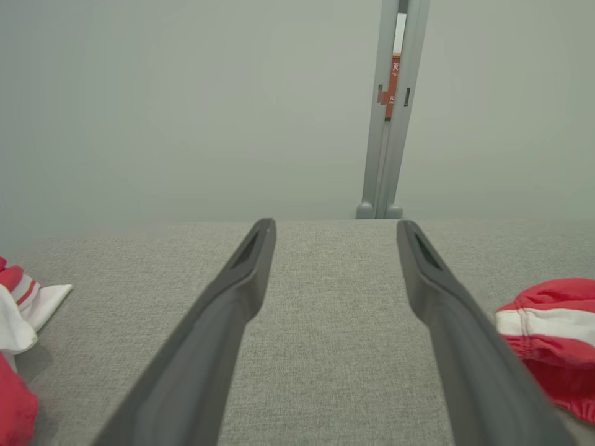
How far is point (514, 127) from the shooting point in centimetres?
59.8

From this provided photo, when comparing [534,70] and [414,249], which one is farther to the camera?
[534,70]

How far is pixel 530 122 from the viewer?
1.937ft

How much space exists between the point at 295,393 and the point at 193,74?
562mm

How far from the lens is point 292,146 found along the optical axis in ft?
2.075

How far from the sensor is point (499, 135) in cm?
60.7

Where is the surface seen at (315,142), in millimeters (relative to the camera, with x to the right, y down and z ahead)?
(39, -170, 627)

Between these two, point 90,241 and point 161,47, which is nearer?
point 90,241

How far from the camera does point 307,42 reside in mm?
535

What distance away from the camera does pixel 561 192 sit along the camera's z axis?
2.230 feet

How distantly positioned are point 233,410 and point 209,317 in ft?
0.486

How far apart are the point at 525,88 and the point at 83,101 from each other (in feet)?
2.828

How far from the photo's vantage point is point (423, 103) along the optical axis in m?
0.577

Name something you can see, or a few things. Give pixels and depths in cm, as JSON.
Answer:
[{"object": "grey post", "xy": [402, 124], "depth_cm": 60.1}]

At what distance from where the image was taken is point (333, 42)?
534mm

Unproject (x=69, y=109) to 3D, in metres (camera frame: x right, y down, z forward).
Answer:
(-0.426, -0.214, 0.586)

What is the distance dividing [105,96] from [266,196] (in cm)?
35.2

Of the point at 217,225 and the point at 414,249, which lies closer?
the point at 414,249
